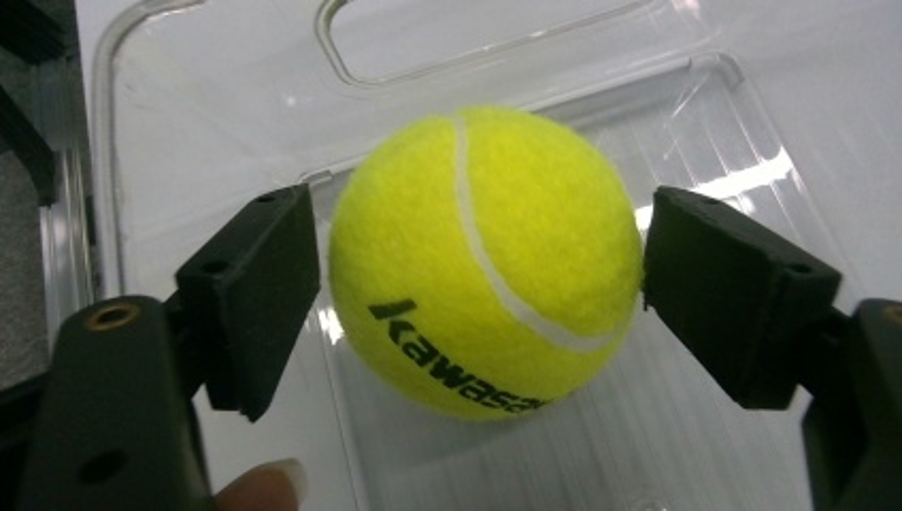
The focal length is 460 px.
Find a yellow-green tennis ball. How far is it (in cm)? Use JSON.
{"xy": [486, 245], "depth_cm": 7.8}
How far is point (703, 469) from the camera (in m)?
0.117
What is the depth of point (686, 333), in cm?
9.2
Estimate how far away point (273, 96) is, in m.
0.158
